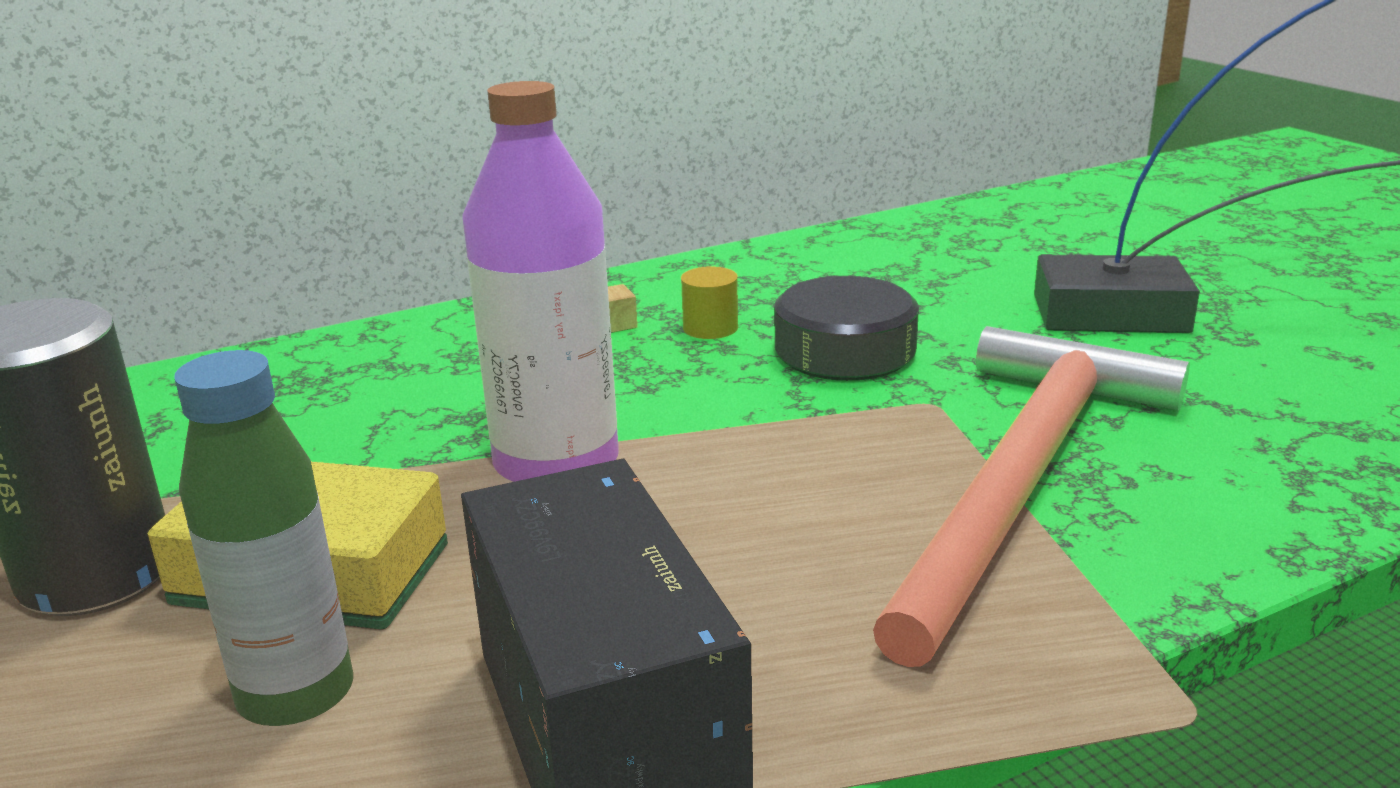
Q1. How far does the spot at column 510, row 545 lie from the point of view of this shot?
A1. 414mm

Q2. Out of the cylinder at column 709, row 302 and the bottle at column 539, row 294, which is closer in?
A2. the bottle

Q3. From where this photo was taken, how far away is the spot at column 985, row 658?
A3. 471mm

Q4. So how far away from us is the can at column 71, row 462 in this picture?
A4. 483mm

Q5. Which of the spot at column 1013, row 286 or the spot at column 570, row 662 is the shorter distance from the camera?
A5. the spot at column 570, row 662

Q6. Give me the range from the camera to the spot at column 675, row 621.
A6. 374mm

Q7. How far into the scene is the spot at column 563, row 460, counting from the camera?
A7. 592mm

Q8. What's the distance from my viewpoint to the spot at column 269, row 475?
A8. 410mm

